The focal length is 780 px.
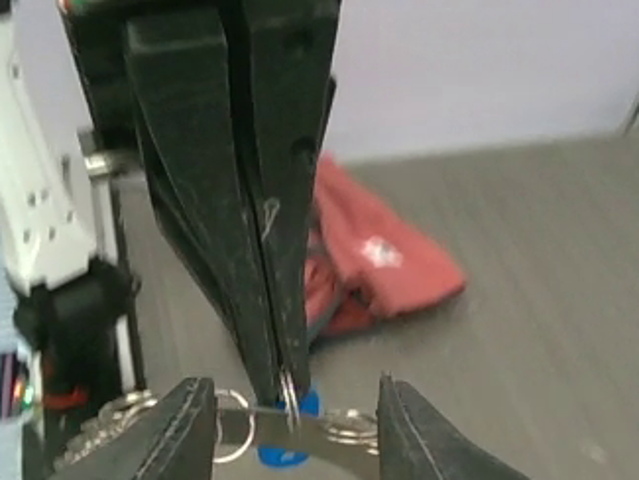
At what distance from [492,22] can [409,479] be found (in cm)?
89.4

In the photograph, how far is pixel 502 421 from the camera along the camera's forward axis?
2.252 feet

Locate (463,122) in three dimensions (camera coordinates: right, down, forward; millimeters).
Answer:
(186, -151, 1022)

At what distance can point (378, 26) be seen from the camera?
0.890 metres

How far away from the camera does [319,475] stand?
636 mm

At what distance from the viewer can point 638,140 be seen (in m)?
1.007

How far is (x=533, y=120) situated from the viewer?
105.2 centimetres

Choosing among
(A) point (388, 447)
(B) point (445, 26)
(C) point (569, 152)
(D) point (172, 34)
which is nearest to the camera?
(A) point (388, 447)

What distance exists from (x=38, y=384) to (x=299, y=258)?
0.535 metres

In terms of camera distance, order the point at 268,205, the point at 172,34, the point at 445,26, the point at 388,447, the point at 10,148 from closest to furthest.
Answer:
the point at 388,447 → the point at 172,34 → the point at 268,205 → the point at 10,148 → the point at 445,26

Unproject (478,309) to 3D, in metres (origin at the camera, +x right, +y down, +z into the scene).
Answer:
(0.161, 0.071, 0.780)

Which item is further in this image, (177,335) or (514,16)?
(514,16)

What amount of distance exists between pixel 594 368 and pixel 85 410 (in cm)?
47.5

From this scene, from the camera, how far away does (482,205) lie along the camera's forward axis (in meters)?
0.895

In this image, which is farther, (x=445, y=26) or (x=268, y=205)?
(x=445, y=26)

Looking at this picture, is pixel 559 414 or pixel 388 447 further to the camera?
pixel 559 414

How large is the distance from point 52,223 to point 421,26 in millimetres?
520

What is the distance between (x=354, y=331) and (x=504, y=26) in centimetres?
42.9

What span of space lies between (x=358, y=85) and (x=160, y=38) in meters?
0.781

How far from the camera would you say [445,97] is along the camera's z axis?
3.232 feet

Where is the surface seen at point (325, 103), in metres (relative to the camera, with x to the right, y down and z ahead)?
(0.001, -0.035, 0.200)

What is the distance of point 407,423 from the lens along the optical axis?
113mm

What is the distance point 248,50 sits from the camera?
0.183m
